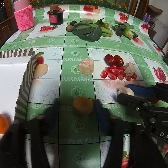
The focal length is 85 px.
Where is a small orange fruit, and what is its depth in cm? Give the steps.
Location: (83, 105)
Edges: (72, 103), (93, 108)
Size in pixels = sqrt((93 - 72)**2 + (108 - 103)**2) = 22 px
Actual size ~ 2.8 cm
Depth = focal length * actual size / size in pixels = 85 * 2.8 / 22 = 10.8 cm
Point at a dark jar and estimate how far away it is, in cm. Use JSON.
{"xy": [56, 17], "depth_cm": 24.8}
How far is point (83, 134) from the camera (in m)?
0.102
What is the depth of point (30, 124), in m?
0.065
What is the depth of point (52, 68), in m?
0.159
